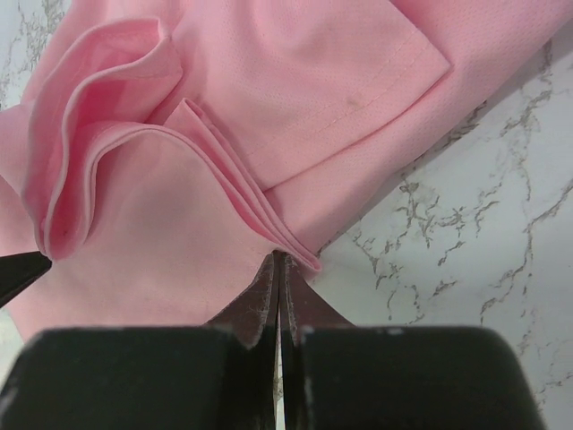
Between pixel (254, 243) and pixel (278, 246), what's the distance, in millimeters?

12 millimeters

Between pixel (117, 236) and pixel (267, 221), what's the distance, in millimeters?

86 millimeters

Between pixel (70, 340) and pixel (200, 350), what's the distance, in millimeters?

13 millimeters

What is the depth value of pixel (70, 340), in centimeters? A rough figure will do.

3 centimeters

